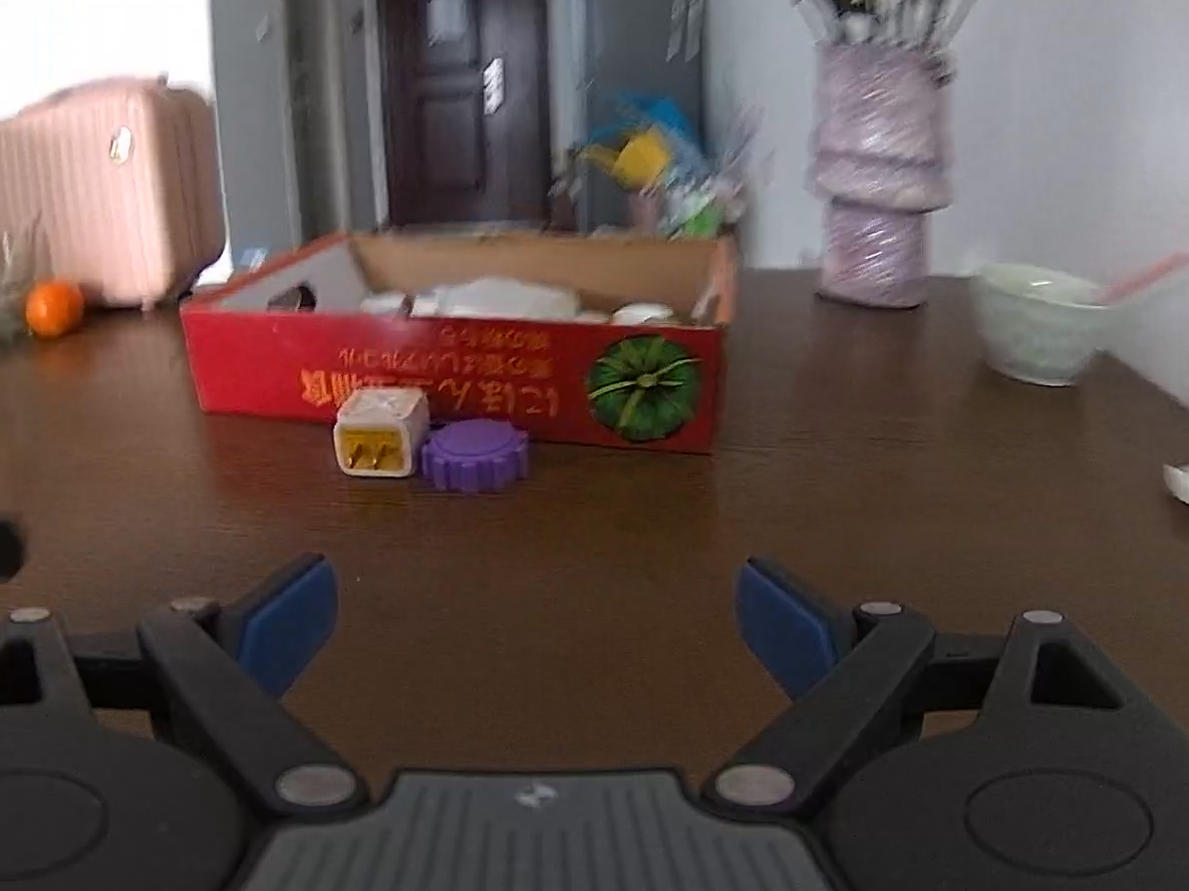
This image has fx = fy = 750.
1. A person faces the camera. To push the vase toward the purple gear-shaped cap at pixel (478,456), which way should they slide it, their left or right?
right
2. Dragging both straight at the camera, does the vase reach it after the purple gear-shaped cap at pixel (478,456)?
yes
3. If a zoomed-in crop is centered on the vase and I want it on the purple gear-shaped cap at pixel (478,456) instead, which way do I slide the crop, left or right?
left
4. Would the lens need a shorter focus distance for the vase than for the purple gear-shaped cap at pixel (478,456)?
no
